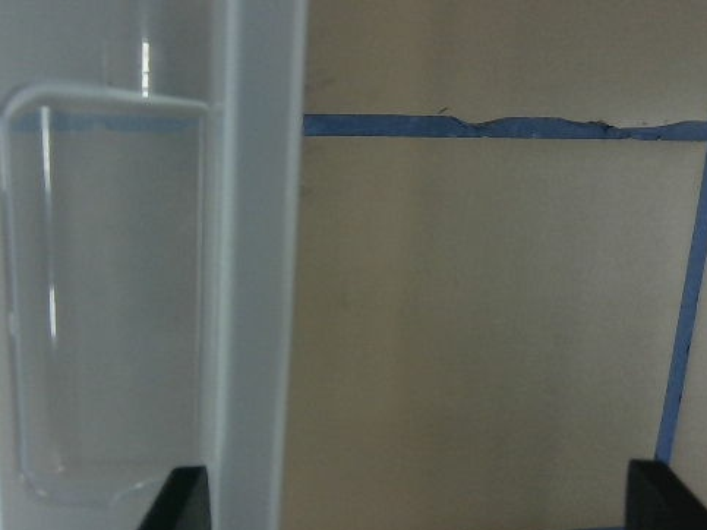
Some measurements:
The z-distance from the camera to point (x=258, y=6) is 29.3 cm.
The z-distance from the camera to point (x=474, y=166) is 32.6 cm.
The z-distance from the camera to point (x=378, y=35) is 30.2 cm.
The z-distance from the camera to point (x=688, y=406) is 38.4 cm.
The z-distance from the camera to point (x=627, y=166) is 33.5 cm.
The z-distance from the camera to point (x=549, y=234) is 34.2 cm.
